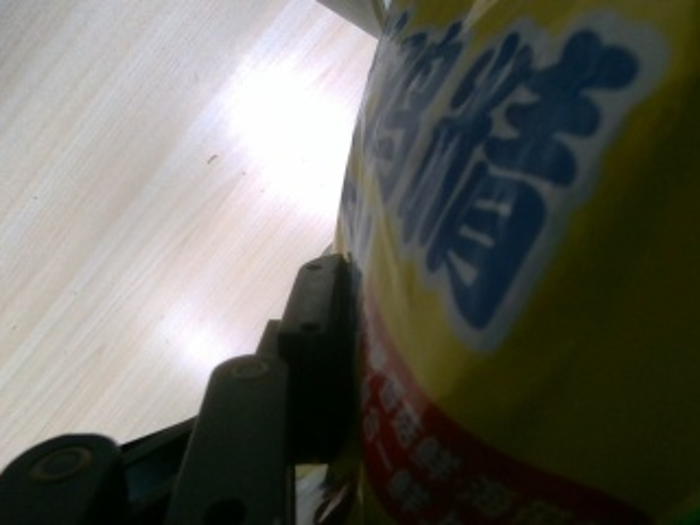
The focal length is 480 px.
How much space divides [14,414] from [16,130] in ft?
0.419

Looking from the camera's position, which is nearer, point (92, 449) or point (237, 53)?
point (92, 449)

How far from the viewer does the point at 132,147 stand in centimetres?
18.6

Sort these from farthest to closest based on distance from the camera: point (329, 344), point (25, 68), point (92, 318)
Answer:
point (92, 318), point (25, 68), point (329, 344)

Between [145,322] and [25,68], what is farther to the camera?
[145,322]

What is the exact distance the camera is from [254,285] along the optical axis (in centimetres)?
25.2

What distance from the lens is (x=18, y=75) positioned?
15.7cm

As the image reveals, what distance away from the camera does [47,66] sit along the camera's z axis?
0.160 meters

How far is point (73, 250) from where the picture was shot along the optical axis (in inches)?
7.57

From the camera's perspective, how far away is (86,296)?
0.204 meters

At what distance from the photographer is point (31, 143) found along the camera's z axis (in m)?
0.169

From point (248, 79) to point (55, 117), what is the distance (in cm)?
7.1

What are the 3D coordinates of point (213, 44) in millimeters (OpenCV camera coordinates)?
(-52, -83, 182)

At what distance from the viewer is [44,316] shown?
0.198 meters

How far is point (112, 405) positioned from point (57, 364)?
4.0 centimetres

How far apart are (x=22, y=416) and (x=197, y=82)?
168mm

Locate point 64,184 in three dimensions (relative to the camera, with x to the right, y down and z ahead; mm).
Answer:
(-107, -29, 180)

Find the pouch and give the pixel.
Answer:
[578,252]
